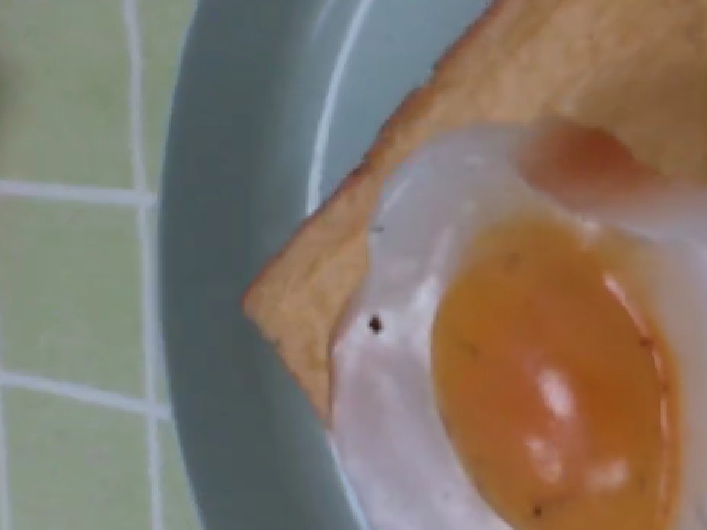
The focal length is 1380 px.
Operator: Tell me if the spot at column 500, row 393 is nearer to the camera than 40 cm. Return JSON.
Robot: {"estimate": true}
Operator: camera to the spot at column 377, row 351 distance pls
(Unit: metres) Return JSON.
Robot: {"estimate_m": 0.164}
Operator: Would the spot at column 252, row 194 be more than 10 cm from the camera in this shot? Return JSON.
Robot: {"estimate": true}
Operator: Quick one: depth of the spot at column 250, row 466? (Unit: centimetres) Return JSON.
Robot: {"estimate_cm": 22.8}
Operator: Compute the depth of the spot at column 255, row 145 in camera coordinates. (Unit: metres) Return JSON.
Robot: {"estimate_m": 0.220}
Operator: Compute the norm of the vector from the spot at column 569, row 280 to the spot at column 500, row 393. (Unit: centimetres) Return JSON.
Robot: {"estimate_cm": 1.5}
